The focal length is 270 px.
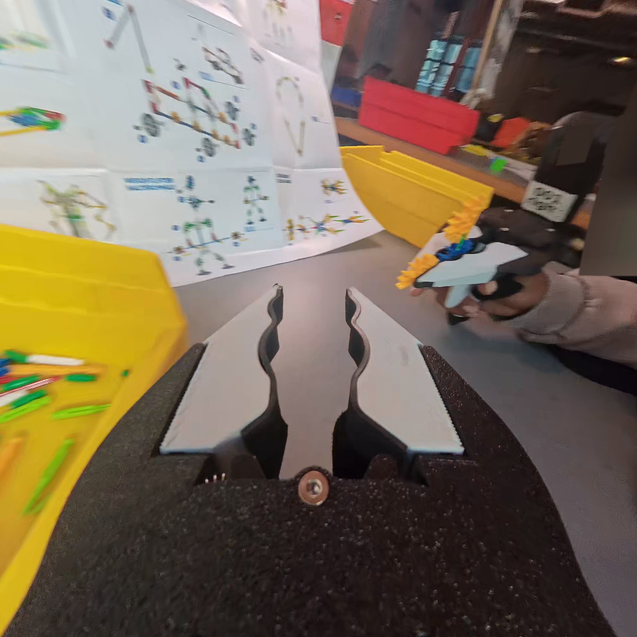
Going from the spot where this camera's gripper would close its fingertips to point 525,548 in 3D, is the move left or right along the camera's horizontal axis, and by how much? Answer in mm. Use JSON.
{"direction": "right", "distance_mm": 37}

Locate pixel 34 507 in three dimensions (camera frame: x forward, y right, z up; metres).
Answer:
(0.142, -0.151, -0.100)

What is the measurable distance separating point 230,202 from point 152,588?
36.8 centimetres

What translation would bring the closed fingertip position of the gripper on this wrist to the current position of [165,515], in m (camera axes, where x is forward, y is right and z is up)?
(-0.105, -0.028, -0.050)

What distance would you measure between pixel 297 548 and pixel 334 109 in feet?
3.870

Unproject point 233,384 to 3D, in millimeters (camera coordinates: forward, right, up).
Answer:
(79, -25, -20)

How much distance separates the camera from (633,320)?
11.45 inches

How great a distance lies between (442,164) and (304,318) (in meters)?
0.606

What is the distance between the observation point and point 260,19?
0.342m

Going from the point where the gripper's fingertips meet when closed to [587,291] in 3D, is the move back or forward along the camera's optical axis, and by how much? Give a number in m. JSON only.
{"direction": "forward", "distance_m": 0.143}

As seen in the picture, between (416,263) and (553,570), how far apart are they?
195mm

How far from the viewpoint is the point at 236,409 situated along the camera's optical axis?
72mm

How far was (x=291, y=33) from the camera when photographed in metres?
0.385

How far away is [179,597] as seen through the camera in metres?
0.040

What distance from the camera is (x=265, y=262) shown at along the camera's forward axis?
1.190ft

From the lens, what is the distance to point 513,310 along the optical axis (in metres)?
0.311

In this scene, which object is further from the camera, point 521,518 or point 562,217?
point 562,217

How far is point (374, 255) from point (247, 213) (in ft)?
0.701

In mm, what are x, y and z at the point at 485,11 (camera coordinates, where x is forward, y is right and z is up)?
(3830, 2389, 4405)

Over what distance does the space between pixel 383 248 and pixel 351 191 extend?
122 mm

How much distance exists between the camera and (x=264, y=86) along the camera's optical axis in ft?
1.165

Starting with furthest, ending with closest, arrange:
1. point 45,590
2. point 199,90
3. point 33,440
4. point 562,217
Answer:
point 199,90 > point 562,217 > point 33,440 > point 45,590

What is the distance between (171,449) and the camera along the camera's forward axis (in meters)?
0.063

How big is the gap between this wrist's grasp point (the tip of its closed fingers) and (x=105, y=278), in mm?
138

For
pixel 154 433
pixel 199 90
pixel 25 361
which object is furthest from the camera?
pixel 199 90

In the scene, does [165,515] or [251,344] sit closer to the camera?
[165,515]

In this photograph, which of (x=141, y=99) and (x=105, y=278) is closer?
(x=105, y=278)
